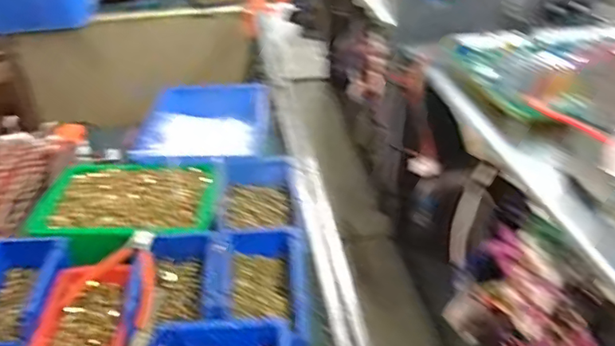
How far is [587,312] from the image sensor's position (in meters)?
0.460

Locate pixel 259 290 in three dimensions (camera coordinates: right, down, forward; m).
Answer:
(-0.062, 0.147, 0.672)

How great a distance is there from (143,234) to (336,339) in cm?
27.3

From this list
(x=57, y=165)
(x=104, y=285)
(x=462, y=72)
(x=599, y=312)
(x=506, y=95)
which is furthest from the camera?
(x=57, y=165)

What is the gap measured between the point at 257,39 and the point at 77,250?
1.072 m

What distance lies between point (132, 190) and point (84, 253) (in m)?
0.146

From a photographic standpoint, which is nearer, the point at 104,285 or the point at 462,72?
the point at 462,72

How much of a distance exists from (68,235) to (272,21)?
43.68 inches

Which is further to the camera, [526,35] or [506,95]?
[526,35]

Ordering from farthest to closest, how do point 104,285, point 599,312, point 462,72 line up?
1. point 104,285
2. point 462,72
3. point 599,312

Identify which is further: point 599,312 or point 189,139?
point 189,139

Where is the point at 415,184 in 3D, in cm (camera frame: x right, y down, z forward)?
(14.7, 1.7, 77.7)

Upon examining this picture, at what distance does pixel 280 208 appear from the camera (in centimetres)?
81.4

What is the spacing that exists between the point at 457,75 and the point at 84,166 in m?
0.592

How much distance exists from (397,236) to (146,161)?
0.401 metres

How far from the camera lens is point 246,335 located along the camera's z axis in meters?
0.569

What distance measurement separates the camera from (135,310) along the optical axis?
59.8 cm

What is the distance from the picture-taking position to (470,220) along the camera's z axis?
61.5cm

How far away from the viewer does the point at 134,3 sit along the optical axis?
6.181 ft

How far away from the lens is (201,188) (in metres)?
0.789

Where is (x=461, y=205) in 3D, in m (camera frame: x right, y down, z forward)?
(0.168, 0.037, 0.622)

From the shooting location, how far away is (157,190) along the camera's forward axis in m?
0.796

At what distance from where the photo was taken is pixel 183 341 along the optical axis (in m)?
0.571
